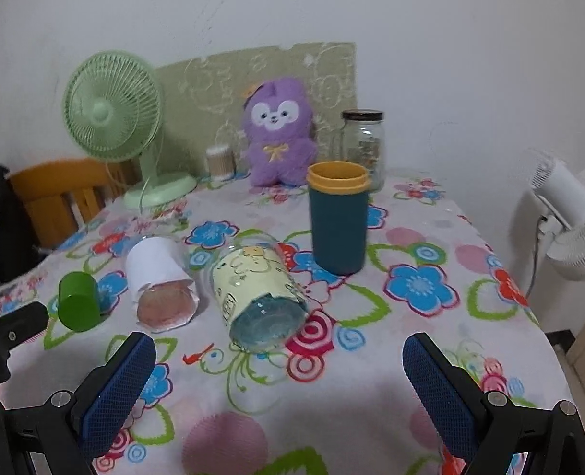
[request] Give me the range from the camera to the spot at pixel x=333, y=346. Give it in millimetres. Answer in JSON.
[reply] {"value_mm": 230}
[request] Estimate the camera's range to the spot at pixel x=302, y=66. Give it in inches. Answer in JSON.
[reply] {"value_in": 21.5}
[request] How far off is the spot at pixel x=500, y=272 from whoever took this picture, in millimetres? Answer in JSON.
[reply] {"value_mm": 287}
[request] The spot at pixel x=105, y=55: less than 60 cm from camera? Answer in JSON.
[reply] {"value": true}
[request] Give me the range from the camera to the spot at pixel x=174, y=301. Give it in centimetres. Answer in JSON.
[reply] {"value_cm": 24.8}
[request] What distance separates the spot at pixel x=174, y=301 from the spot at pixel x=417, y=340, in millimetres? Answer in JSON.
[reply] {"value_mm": 216}
